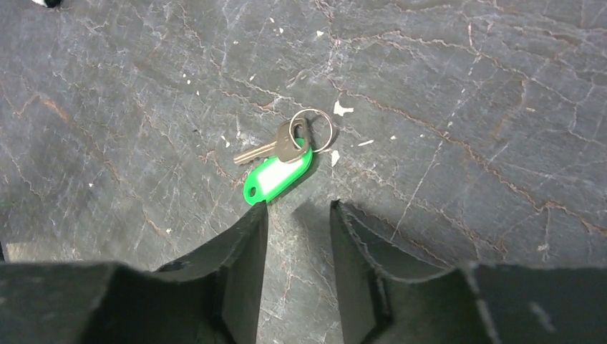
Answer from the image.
**Lateral shift needed to align the end effector with the green key located at (270, 178)? A rough figure will do.**
15 mm to the left

**What's the approach distance from the fingertips to the silver key located at (281, 148)?
Options: 37 mm | 52 mm**
37 mm

**Along the approach direction, how far is the green key located at (270, 178) past the fingertips?
Options: 23 mm | 42 mm**
23 mm

**Find the left/right offset of the silver key located at (281, 148) relative to the tips of the gripper. A rough figure will do.**
10 mm to the left

